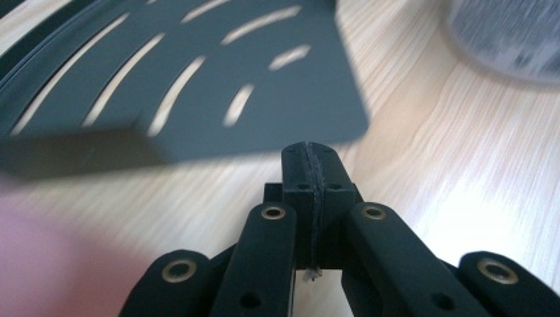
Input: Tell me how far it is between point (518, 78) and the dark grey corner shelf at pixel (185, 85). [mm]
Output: About 182 mm
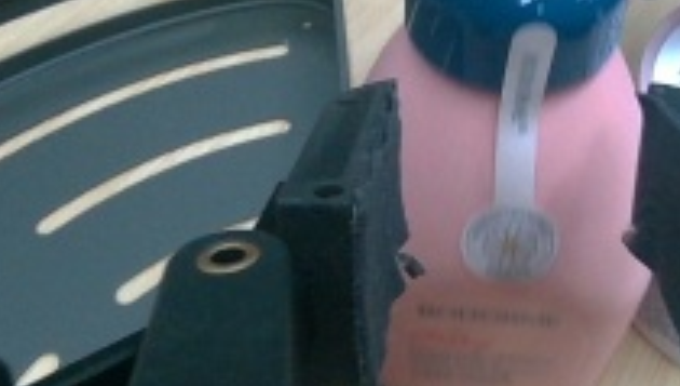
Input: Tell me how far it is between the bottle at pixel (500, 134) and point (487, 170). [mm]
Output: About 9 mm
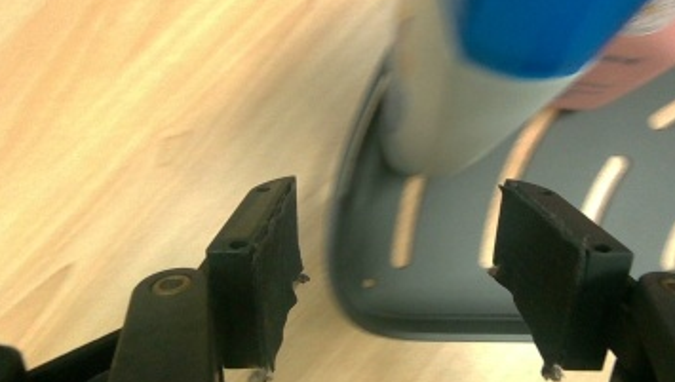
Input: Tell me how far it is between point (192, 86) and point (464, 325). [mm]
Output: About 173 mm
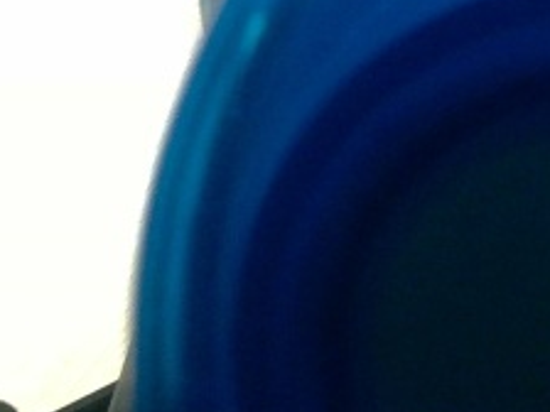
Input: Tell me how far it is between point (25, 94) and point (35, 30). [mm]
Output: About 23 mm
